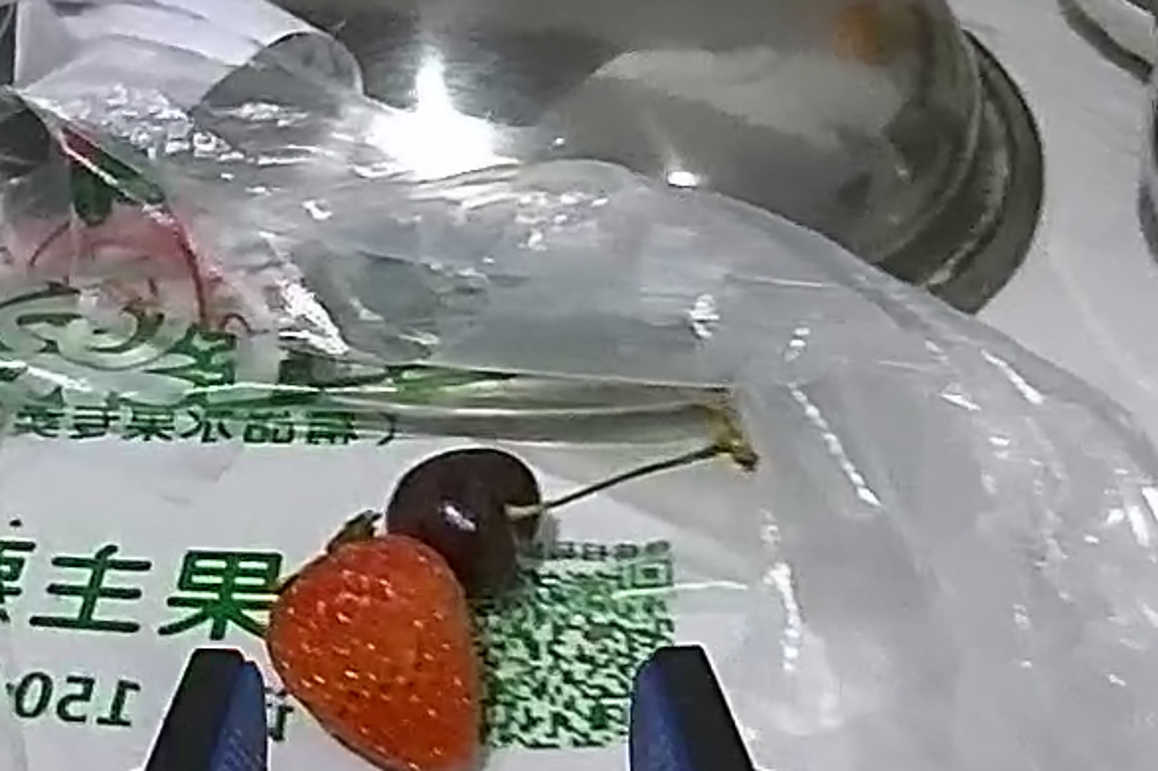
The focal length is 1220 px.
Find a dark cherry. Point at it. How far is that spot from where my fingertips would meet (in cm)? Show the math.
Where the fingertips would meet: pixel (454, 695), depth ≈ 12.9 cm
Dark cherry: pixel (467, 507), depth ≈ 21.4 cm
Ahead = object depth − fingertip depth = 21.4 − 12.9 = 8.5 cm
Right of the fingertips ≈ 0.3 cm
Down from the fingertips ≈ -1.0 cm
Total distance = √(ahead² + right² + down²) = √(8.5² + 0.3² + (-1.0)²) = 8.6 cm
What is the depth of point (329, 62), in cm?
25.1
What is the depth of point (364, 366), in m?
0.251
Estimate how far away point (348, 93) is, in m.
0.246
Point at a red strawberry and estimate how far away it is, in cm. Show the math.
Location: (368, 633)
Edge pixels: (373, 536), (373, 760)
Apparent span = 760 − 536 = 224 px
Real span ≈ 3.6 cm
Distance from the camera = focal length × real span ÷ apparent span = 1220 × 3.6 ÷ 224 = 19.6 cm
